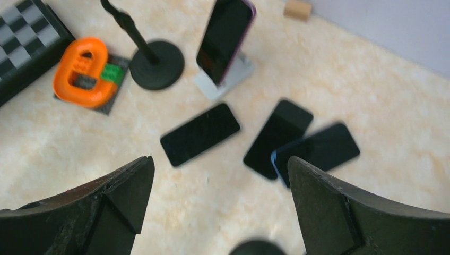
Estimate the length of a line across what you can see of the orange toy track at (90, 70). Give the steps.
Physical span: about 14.0 cm
Edges: (79, 104), (100, 40)
Span in the image = sqrt((100 - 79)^2 + (104 - 40)^2) = 67 px
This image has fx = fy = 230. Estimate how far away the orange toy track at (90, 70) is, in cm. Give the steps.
Depth = focal length * physical span / span in the image = 230 * 14.0 / 67 = 48.1 cm
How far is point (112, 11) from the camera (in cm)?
31.5
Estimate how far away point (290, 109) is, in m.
0.424
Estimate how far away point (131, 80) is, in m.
0.475
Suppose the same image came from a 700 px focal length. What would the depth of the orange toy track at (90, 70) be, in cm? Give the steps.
Depth = focal length * physical span / span in the image = 700 * 14.0 / 67 = 146.3 cm
